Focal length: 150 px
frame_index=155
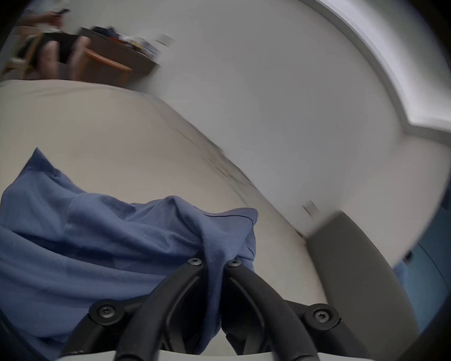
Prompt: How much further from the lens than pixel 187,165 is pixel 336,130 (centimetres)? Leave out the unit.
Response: 42.0

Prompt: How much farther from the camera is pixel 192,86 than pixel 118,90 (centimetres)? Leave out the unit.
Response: 47.8

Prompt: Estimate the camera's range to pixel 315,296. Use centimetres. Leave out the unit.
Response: 57.2

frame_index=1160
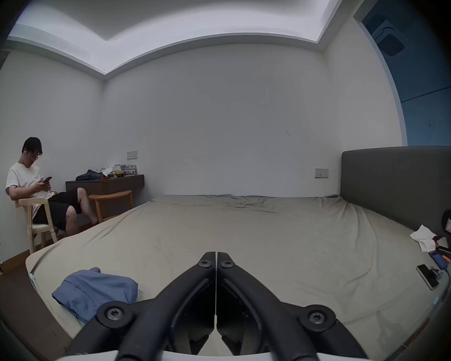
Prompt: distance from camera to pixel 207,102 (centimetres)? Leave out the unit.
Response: 144.5

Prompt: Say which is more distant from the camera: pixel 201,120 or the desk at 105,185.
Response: pixel 201,120

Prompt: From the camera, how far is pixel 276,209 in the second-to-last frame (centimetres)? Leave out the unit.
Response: 129.8

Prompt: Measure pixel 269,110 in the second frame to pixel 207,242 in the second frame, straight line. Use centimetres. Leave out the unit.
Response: 137.3

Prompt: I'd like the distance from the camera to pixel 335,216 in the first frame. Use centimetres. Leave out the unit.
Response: 117.3

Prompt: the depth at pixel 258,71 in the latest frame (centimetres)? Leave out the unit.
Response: 134.3

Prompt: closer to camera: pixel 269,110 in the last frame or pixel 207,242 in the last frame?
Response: pixel 207,242 in the last frame

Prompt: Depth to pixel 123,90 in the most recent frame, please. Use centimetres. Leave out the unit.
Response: 153.7

